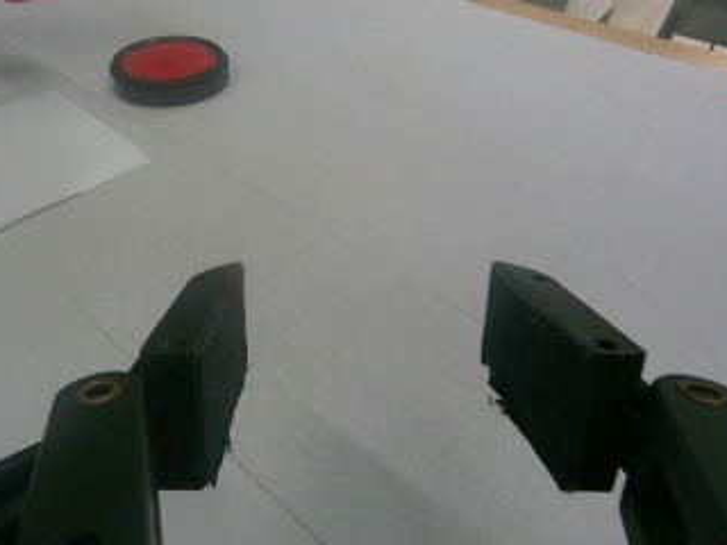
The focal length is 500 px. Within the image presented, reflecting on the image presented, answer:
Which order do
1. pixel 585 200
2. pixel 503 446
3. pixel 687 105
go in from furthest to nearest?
1. pixel 687 105
2. pixel 585 200
3. pixel 503 446

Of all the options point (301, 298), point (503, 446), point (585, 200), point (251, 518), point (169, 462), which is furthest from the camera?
point (585, 200)

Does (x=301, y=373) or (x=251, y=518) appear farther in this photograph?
(x=301, y=373)

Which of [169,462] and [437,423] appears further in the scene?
[437,423]

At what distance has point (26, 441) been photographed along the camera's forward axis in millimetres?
135

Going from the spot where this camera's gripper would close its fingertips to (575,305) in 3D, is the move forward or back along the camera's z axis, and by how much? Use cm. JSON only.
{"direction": "back", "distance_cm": 3.0}

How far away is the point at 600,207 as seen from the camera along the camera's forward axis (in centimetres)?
23.4

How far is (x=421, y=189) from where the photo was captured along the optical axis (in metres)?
0.233

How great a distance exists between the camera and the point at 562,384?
7.8cm

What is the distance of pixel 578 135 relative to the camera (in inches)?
10.88

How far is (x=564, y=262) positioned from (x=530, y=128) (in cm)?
10.4

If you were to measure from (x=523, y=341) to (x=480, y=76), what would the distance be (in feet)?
0.893

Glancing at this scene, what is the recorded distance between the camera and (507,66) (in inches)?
13.02

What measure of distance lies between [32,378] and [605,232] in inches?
8.95

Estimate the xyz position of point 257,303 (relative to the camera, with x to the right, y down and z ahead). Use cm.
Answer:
(-3.9, 1.1, 17.8)

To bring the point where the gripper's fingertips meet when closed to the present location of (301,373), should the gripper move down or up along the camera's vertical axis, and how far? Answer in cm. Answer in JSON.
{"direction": "down", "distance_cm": 2.7}

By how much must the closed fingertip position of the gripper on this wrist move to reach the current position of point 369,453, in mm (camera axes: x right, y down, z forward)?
(2, 46, 31)

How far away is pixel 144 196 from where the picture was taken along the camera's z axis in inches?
8.43

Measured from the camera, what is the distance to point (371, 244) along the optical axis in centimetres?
20.4

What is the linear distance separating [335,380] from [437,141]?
153 millimetres

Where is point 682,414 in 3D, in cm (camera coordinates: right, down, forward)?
(3.9, 1.8, 6.5)

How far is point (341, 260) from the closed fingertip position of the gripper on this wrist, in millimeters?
85

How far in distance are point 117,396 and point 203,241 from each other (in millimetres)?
143

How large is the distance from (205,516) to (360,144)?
18.7 centimetres

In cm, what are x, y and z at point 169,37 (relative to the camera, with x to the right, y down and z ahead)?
(-12.3, -14.9, 30.2)

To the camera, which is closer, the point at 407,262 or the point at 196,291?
the point at 196,291

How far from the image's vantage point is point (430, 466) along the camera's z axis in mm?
143
